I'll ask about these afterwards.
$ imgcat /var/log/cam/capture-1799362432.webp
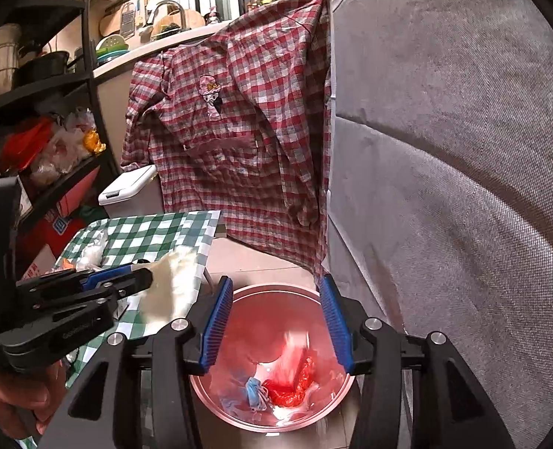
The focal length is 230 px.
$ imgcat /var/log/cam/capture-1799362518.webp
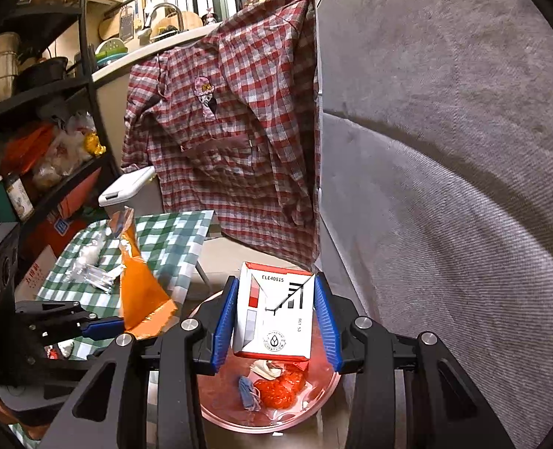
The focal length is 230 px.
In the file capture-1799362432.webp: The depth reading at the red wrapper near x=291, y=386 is 40.9 centimetres.
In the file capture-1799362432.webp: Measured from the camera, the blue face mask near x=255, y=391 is 39.9 centimetres away.
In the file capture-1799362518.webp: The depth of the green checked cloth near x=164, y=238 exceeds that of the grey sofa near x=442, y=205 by 36.7 centimetres.
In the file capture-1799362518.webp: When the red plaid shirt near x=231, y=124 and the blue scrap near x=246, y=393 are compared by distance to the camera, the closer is the blue scrap.
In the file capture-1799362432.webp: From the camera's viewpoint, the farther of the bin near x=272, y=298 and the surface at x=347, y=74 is the bin near x=272, y=298.
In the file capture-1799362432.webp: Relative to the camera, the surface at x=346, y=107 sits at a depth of 29.5 centimetres.
